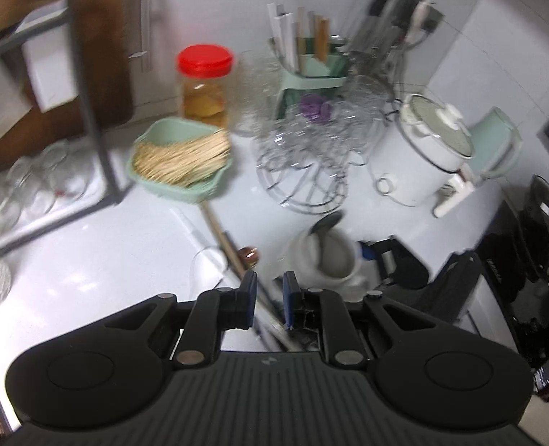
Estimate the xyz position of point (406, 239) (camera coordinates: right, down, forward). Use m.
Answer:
(0.257, 0.033, 0.483)

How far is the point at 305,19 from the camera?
420mm

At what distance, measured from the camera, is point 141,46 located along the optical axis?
0.28 meters

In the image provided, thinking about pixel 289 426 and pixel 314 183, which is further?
pixel 314 183

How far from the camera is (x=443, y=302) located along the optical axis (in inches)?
6.04

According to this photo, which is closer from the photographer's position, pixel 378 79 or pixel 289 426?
pixel 289 426

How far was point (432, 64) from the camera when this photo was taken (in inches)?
30.41

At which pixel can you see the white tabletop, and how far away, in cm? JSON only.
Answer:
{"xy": [109, 248], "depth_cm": 33.0}

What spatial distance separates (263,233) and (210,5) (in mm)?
382

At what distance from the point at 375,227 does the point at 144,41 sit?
491 mm

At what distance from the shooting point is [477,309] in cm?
46.9

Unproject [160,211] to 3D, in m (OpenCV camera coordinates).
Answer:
(-0.171, -0.017, 0.381)

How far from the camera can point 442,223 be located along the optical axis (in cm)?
54.3

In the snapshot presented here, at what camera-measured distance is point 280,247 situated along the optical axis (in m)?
0.40

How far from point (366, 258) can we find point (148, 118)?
45.6 centimetres

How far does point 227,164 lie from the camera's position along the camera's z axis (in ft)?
1.23

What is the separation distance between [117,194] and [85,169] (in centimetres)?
9.7

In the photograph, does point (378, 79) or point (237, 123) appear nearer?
point (237, 123)
